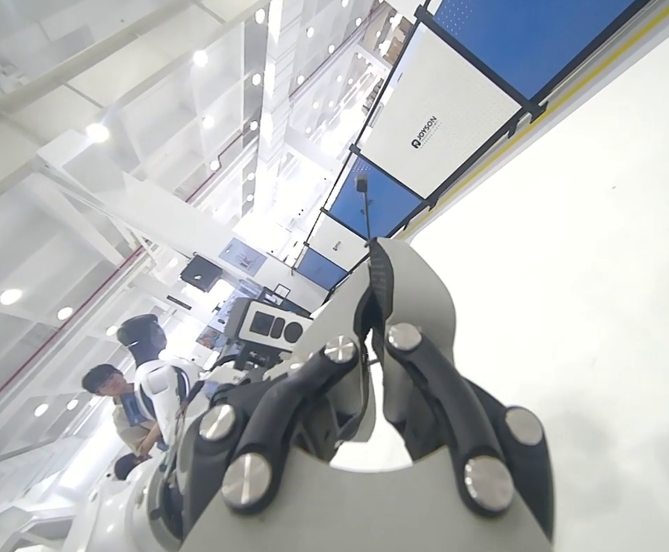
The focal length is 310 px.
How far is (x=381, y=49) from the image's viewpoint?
5.321m

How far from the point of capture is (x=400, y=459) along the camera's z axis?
1.119 ft

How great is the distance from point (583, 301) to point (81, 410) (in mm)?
6944

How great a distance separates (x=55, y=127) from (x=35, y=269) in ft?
5.944

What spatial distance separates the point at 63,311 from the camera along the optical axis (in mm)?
4700

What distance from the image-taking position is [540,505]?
55 millimetres

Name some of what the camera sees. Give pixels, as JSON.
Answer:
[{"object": "thin black zip tie", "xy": [366, 209]}]

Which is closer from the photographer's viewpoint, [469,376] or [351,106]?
[469,376]

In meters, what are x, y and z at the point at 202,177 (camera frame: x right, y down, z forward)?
(-1.909, -1.517, 5.117)

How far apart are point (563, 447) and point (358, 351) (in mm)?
186

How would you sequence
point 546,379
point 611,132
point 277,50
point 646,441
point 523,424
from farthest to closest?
point 277,50
point 611,132
point 546,379
point 646,441
point 523,424

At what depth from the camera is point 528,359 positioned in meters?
0.240

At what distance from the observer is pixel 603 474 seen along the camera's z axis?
14.9cm

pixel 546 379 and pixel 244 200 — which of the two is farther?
pixel 244 200

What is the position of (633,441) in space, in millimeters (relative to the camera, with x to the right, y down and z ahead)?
(160, 90, 142)

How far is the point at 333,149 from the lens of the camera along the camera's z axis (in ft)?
18.523

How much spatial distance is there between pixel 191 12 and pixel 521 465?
4.546m

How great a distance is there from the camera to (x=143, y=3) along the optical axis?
3.369 m
